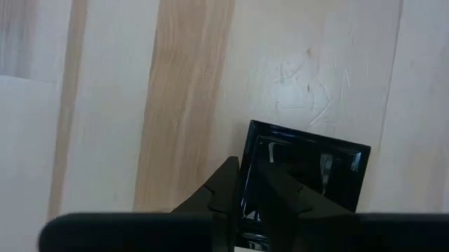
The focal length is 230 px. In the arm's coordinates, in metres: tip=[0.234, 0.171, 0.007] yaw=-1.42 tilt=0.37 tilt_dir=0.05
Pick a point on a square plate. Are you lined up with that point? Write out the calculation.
Square plate: at (308, 171)
Where the gripper would land: (243, 162)
Error right in the image ≈ 0.027 m
Error up in the image ≈ -0.001 m
Image right, in the arm's axes = (cos(yaw), sin(yaw)) = (cos(-1.42), sin(-1.42)) = (0.150, -0.989)
Image up, in the arm's axes = (-sin(yaw), cos(yaw)) = (0.989, 0.150)
Move = error right · image right + error up · image up = 0.027 · (0.150, -0.989) + (-0.001) · (0.989, 0.150) = (0.003, -0.027) m
New position = tip + move = (0.234, 0.171) + (0.003, -0.027) = (0.237, 0.144) m
Length of the move = √(0.003² + (-0.027)²) = 0.027 m
Lined up (within 0.02 m)? 0.027 ≥ 0.02, so no
